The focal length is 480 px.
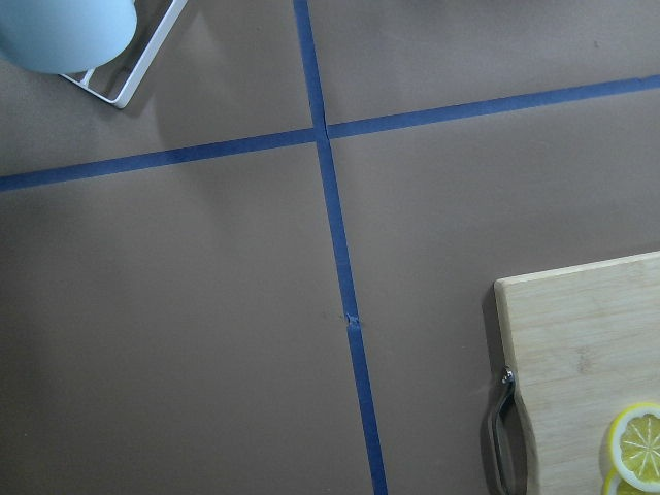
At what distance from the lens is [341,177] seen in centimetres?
34.2

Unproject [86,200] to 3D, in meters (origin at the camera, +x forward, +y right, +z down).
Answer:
(0.335, -0.171, -0.034)

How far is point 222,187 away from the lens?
0.34 m

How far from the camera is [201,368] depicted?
0.34m

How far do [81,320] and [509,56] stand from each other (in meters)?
0.36

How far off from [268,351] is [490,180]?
201 millimetres

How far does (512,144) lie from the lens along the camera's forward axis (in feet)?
1.14

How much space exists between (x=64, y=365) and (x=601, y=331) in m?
0.38

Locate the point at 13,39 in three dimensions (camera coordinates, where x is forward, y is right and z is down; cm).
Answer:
(22.3, -14.9, -9.9)

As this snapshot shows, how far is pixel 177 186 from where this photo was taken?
1.108 ft

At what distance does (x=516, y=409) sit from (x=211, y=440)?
0.22 meters

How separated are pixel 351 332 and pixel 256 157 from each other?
142mm

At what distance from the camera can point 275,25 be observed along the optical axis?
0.34 m

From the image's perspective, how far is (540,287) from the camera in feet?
1.09

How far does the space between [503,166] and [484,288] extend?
89 mm

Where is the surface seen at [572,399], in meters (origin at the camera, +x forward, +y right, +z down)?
(0.334, 0.170, 0.105)

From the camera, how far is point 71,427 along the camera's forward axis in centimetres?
33.7

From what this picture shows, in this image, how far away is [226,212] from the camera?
339mm
